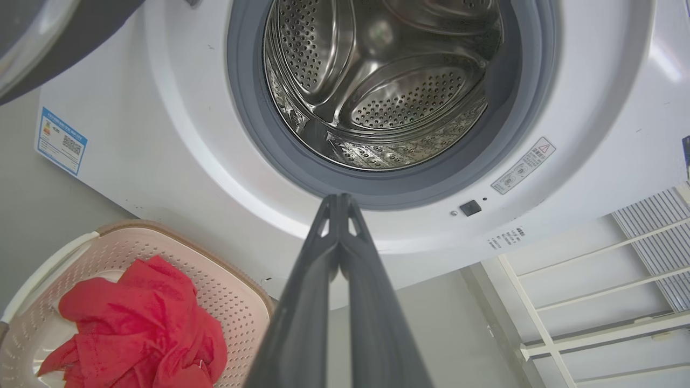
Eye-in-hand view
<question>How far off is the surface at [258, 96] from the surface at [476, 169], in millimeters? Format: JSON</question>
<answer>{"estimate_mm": 288}</answer>
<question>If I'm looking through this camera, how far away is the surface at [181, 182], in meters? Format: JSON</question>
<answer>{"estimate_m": 0.390}</answer>
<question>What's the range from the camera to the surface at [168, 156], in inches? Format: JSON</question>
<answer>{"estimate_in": 14.3}</answer>
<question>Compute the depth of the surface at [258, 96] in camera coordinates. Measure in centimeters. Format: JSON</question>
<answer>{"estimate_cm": 32.9}</answer>
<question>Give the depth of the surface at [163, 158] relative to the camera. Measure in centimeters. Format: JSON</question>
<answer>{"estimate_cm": 36.7}</answer>
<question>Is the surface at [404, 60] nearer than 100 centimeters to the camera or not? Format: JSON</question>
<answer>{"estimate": true}</answer>
